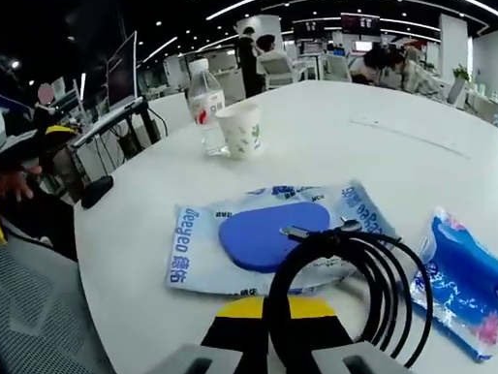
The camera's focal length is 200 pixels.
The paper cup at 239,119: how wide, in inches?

Close to 2.3 in.

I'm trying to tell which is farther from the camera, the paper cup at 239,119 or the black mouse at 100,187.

The more distant is the black mouse.

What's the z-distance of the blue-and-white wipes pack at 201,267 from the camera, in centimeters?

That's 17.3 cm.

